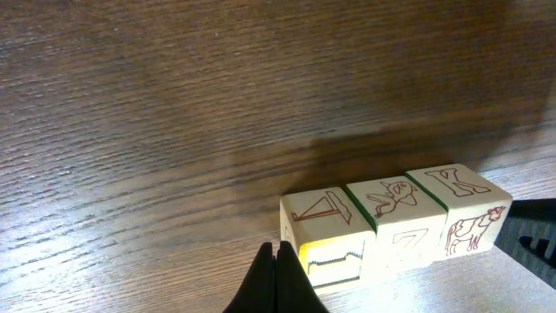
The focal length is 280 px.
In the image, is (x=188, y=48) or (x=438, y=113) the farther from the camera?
(x=438, y=113)

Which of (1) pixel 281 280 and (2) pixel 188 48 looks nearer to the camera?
(1) pixel 281 280

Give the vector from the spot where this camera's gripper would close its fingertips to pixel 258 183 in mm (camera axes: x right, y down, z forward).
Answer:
(-8, -23, 25)

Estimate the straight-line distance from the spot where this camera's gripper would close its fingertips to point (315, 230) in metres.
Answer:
0.018

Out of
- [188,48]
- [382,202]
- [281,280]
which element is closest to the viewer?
[281,280]

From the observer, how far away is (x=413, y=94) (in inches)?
4.65

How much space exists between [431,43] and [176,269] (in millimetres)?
147

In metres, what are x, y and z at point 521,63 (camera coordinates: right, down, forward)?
(0.107, -0.041, 0.123)

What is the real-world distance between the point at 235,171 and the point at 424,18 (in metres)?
0.093

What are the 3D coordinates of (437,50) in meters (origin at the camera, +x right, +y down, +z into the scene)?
(0.064, -0.042, 0.112)

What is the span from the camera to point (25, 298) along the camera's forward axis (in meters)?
0.121

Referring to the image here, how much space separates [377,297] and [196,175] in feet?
0.457

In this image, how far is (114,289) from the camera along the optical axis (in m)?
0.129

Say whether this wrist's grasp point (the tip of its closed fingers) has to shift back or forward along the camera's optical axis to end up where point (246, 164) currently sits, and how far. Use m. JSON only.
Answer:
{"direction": "forward", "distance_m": 0.021}

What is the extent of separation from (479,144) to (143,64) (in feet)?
0.500

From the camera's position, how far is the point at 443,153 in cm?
13.5

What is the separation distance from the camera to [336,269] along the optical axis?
10.8cm

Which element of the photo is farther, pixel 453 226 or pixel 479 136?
pixel 479 136

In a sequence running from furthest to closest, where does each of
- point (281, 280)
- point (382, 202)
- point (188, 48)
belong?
point (382, 202), point (188, 48), point (281, 280)

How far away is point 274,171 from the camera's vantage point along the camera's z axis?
0.120 meters

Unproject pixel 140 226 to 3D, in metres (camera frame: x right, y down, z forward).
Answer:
(-0.058, 0.029, 0.118)

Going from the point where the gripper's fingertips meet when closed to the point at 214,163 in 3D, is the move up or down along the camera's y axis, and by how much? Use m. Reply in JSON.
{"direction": "up", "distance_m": 0.031}

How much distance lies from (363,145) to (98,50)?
10.5cm

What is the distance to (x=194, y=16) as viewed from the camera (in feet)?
0.294

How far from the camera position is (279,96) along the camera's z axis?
4.19 inches

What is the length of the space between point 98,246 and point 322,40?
122 mm

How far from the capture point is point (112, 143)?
101mm
